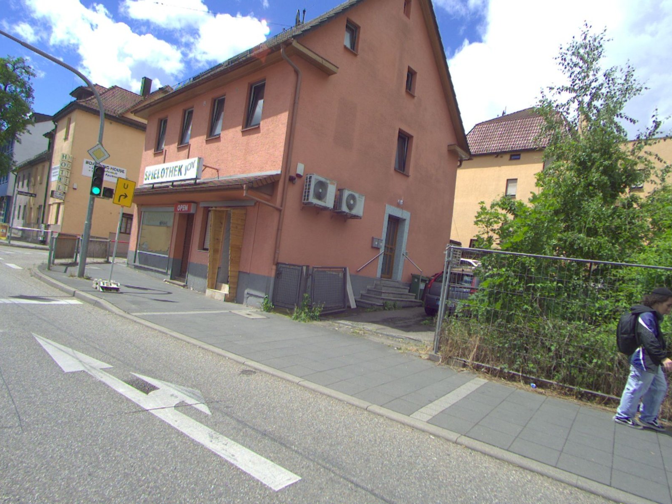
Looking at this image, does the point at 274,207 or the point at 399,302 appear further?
the point at 399,302

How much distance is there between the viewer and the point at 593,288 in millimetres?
7807

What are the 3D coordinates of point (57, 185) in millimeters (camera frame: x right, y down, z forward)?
(-18052, -4161, 27264)

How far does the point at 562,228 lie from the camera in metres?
8.12

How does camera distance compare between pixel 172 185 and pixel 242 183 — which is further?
pixel 172 185

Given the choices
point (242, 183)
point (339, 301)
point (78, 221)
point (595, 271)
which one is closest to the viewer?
point (595, 271)

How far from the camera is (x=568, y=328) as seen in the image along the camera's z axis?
630 cm

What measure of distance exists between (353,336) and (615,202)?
5828 millimetres

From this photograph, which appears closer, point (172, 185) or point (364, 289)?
point (364, 289)

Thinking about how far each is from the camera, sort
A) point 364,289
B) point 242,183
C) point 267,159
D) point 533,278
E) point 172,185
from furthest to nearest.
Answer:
1. point 172,185
2. point 364,289
3. point 267,159
4. point 242,183
5. point 533,278

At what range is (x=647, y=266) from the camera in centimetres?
670

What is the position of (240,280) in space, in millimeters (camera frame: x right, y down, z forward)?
(-2649, 751, 11451)

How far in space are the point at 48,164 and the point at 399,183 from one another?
90.5 ft

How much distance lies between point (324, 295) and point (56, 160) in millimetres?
25413

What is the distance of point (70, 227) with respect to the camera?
84.6 feet

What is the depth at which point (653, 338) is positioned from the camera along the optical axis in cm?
470

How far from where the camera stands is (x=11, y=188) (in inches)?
1645

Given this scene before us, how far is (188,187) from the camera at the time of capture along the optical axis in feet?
41.5

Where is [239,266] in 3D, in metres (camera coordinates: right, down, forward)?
(-2.67, 0.39, 11.45)

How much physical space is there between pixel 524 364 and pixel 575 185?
12.8ft

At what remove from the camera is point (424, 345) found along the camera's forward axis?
26.4 ft

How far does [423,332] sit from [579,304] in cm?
340

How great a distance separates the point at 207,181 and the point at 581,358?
11.4m
